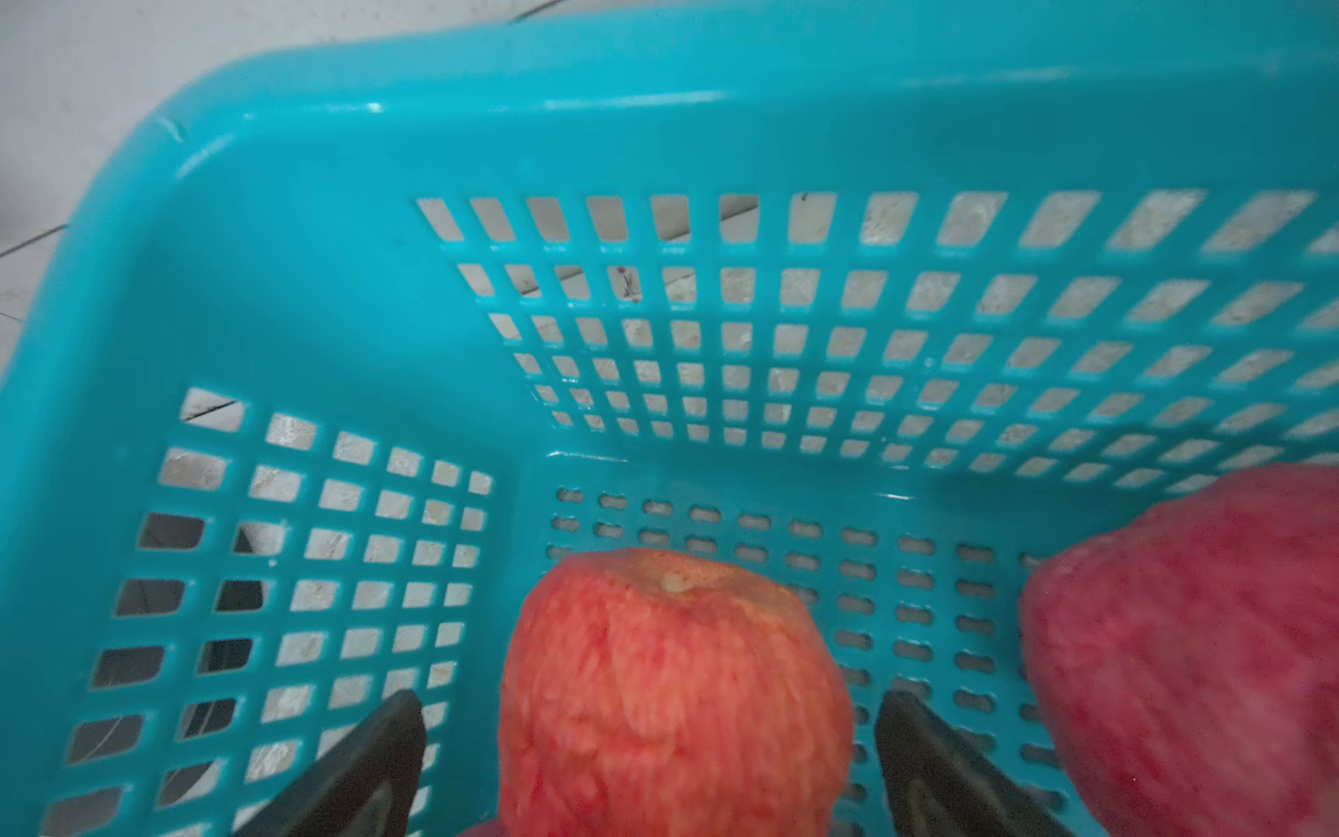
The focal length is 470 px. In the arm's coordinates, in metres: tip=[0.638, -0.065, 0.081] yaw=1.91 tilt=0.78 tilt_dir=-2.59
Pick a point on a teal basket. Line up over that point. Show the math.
Teal basket: at (326, 253)
Where the gripper would land: (654, 704)
Offset right in the image: about -0.056 m
Offset up in the image: about 0.078 m
Image right, in the arm's axes = (cos(yaw), sin(yaw)) = (cos(1.91), sin(1.91)) = (-0.333, 0.943)
Image up, in the arm's axes = (-sin(yaw), cos(yaw)) = (-0.943, -0.333)
Move = offset right * image right + offset up * image up = -0.056 * (-0.333, 0.943) + 0.078 * (-0.943, -0.333) = (-0.055, -0.079) m
Goal = tip + move = (0.638, -0.065) + (-0.055, -0.079) = (0.583, -0.144) m
Length of the move = sqrt((-0.055)^2 + (-0.079)^2) = 0.096 m
Lined up to begin with (within 0.02 m)? 0.096 >= 0.02, so no
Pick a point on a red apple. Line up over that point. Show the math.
Red apple: at (674, 689)
Where the gripper would land: (654, 704)
Offset right in the image: about 0.008 m
Offset up in the image: about 0.007 m
Image right, in the arm's axes = (cos(yaw), sin(yaw)) = (cos(1.91), sin(1.91)) = (-0.333, 0.943)
Image up, in the arm's axes = (-sin(yaw), cos(yaw)) = (-0.943, -0.333)
Move = offset right * image right + offset up * image up = 0.008 * (-0.333, 0.943) + 0.007 * (-0.943, -0.333) = (-0.009, 0.005) m
Goal = tip + move = (0.638, -0.065) + (-0.009, 0.005) = (0.629, -0.060) m
Length of the move = sqrt((-0.009)^2 + 0.005^2) = 0.010 m
Lined up to begin with (within 0.02 m)? 0.010 < 0.02, so yes
